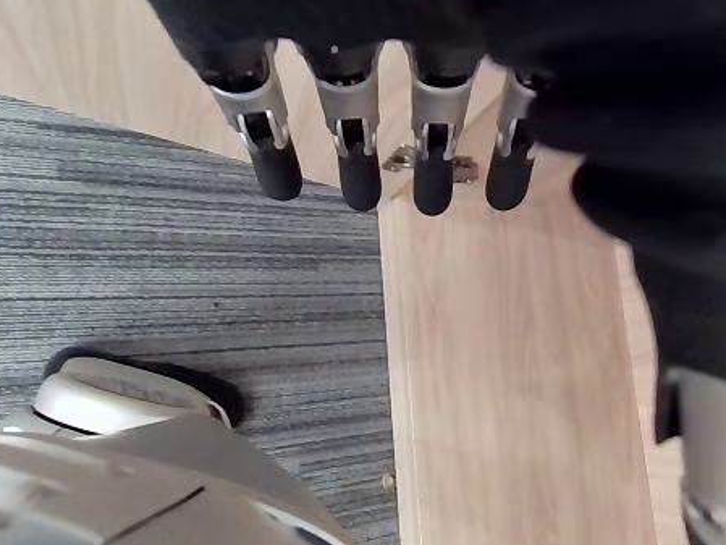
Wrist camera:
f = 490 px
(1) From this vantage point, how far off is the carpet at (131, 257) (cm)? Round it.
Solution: about 57 cm
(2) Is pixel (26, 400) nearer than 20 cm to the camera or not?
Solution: no
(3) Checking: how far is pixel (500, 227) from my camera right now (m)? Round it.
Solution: about 0.64 m
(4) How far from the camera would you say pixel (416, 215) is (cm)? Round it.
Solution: about 61 cm
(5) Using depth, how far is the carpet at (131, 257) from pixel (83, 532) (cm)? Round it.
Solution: about 50 cm
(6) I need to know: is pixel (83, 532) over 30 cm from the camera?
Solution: no
